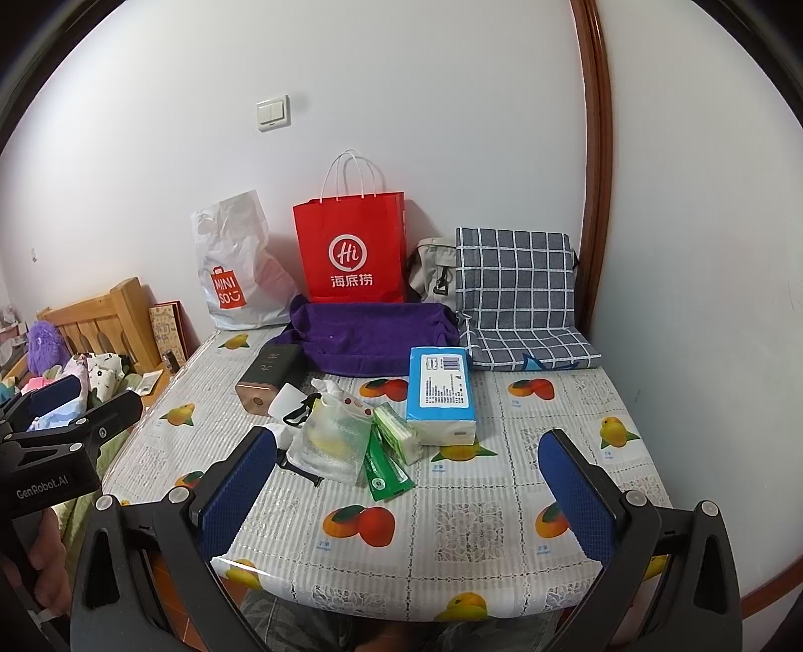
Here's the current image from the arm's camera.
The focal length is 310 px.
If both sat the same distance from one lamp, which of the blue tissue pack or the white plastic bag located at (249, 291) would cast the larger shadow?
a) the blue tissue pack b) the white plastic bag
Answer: b) the white plastic bag
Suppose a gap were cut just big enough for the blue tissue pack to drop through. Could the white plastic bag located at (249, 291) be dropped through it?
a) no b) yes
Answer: a) no
